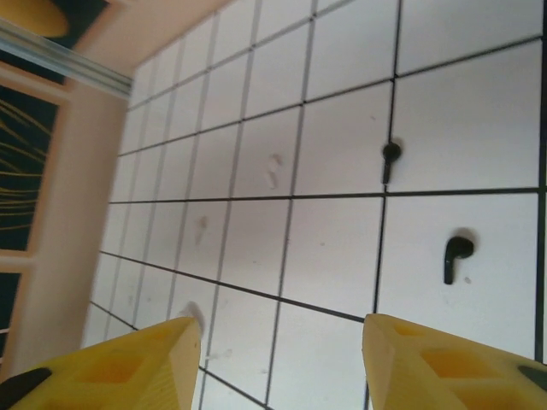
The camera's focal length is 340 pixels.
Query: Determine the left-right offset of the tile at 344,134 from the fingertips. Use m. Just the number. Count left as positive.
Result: -0.062
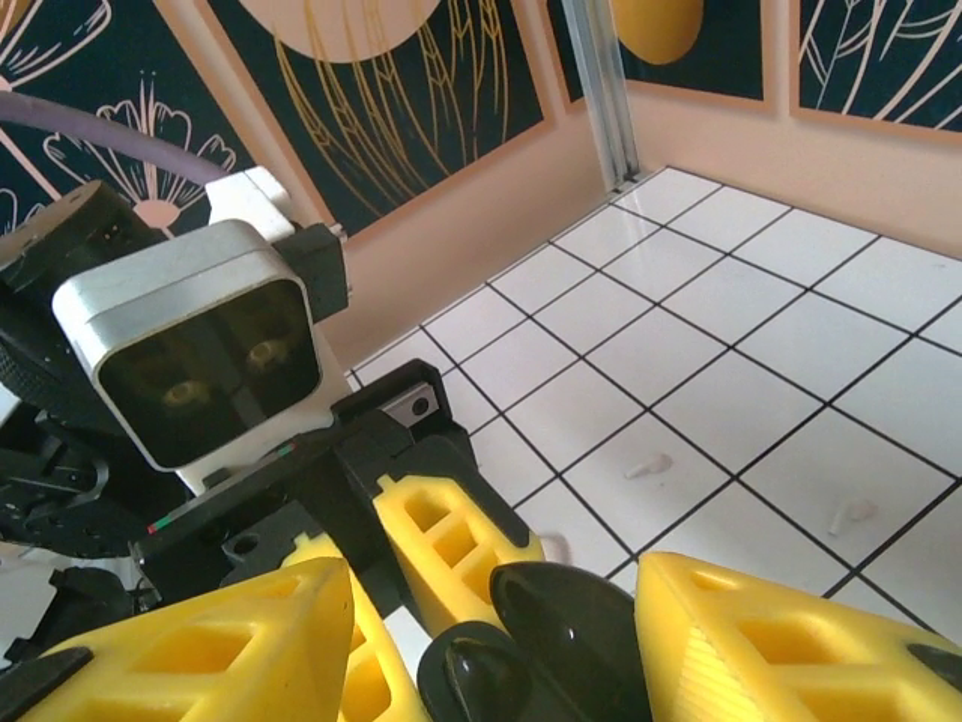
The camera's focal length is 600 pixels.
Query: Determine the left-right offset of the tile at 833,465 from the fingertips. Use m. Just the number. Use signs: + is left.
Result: -0.257
